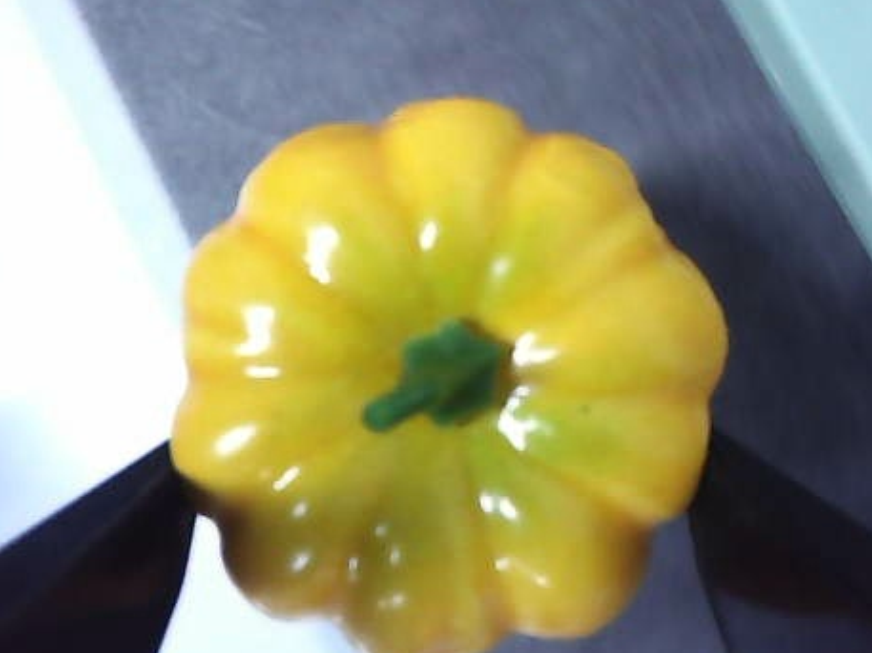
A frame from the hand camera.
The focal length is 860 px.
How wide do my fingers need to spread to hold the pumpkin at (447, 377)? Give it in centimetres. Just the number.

6.9

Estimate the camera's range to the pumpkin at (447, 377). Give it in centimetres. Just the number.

10.3

